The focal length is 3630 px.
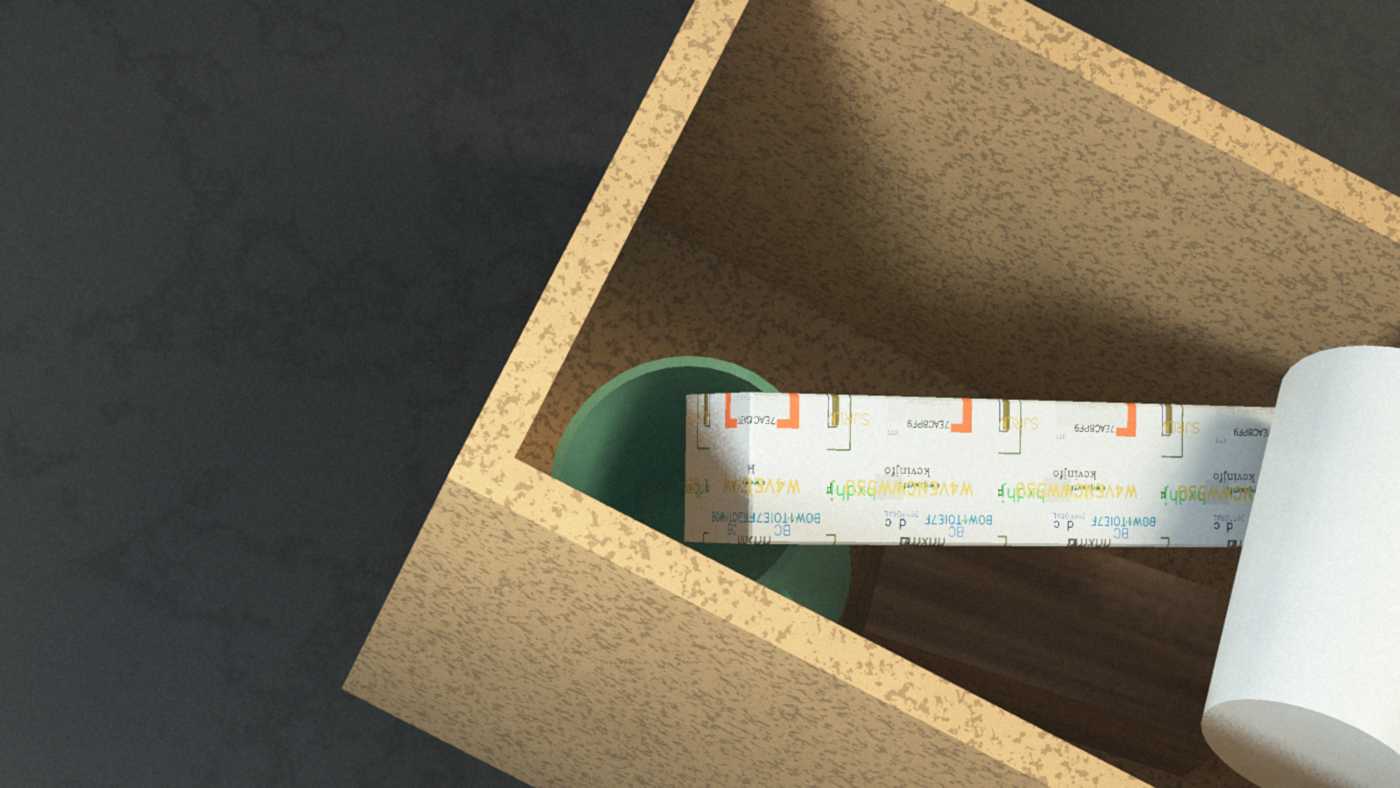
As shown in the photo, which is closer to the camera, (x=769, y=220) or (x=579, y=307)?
(x=579, y=307)

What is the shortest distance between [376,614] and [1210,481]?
0.875 feet

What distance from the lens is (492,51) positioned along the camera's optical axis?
1201 mm

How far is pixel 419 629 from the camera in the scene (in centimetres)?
103.6

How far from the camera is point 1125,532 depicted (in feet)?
3.365

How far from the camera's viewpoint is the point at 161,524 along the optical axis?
3.691ft

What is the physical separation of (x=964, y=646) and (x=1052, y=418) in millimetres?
130

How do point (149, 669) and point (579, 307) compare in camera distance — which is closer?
point (579, 307)

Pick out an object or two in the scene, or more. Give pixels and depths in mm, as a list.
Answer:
- block (1054, 639): 1129 mm

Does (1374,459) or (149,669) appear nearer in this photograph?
(1374,459)

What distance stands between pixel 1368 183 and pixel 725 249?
253mm

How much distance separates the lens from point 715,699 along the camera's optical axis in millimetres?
978

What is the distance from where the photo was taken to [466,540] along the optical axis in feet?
3.126

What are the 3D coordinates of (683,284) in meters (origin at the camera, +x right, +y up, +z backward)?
(-0.005, 0.036, -1.185)

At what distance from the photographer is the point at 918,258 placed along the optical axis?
1130 millimetres

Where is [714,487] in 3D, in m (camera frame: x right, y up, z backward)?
(0.004, -0.025, -0.988)

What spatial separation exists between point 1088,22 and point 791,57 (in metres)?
0.228

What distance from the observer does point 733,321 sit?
1.185 metres
